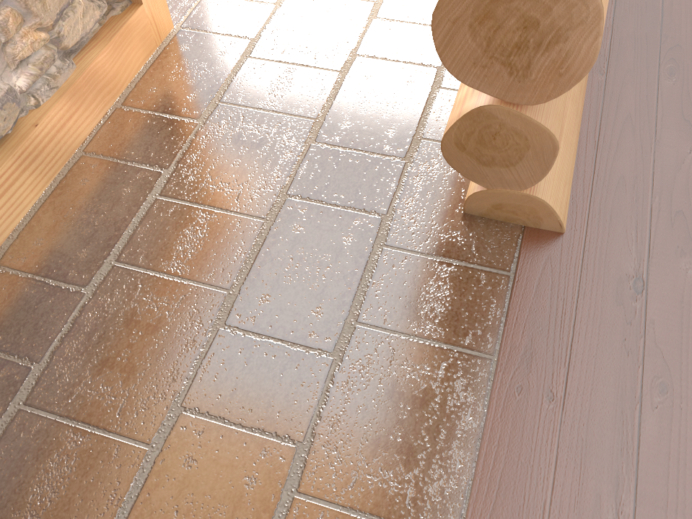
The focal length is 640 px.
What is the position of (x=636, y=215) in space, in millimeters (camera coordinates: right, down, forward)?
(941, -143, 2088)

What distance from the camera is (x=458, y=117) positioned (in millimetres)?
1847

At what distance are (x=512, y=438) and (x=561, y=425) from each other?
136mm

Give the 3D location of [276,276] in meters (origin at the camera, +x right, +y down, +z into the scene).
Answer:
(-0.22, 0.05, 2.00)

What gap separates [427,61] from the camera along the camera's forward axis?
2621 mm

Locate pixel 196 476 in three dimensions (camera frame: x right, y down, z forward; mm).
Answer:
(-384, 556, 1635)

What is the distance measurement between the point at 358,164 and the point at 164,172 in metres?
0.70

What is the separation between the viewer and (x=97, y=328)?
1.92m

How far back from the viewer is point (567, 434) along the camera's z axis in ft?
5.45

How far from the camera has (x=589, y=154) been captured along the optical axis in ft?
7.43

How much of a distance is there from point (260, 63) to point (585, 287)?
5.20 feet

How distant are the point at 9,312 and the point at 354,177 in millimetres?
1196

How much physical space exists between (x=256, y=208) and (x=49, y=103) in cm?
83

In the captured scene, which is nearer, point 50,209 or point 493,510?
point 493,510

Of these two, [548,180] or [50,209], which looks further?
[50,209]

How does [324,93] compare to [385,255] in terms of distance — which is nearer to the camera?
[385,255]

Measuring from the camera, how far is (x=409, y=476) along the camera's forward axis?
5.28 feet

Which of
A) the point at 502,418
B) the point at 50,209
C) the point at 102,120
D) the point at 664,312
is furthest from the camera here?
the point at 102,120

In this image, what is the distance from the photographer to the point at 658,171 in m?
2.20

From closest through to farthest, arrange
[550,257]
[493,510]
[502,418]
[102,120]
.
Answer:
[493,510]
[502,418]
[550,257]
[102,120]

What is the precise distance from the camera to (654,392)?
5.64 ft

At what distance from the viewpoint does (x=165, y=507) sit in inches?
62.6

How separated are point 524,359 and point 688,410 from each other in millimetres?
429
